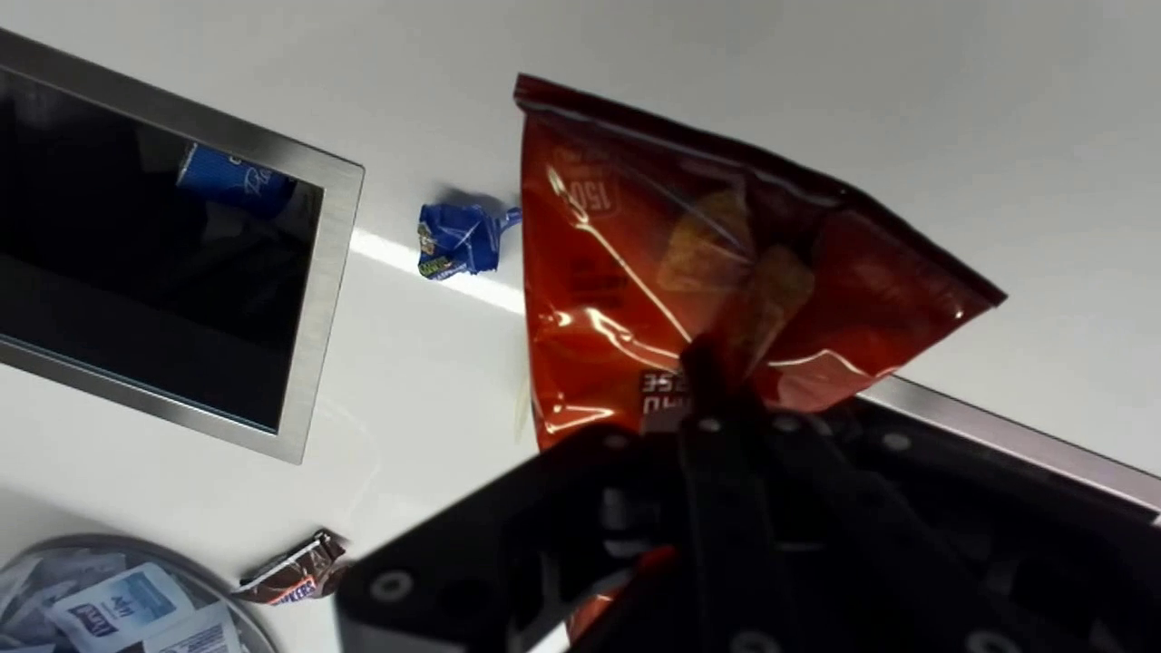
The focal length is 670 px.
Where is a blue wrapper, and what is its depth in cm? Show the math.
Location: (461, 232)
Edges: (469, 206), (469, 272)
Apparent size = 272 - 206 = 66 px
Actual size: about 3.2 cm
Depth = focal length * actual size / apparent size = 670 * 3.2 / 66 = 32.5 cm
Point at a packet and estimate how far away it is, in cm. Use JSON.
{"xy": [695, 238], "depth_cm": 15.7}
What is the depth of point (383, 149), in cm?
31.5
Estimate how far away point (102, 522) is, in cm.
43.2
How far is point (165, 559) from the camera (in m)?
0.43
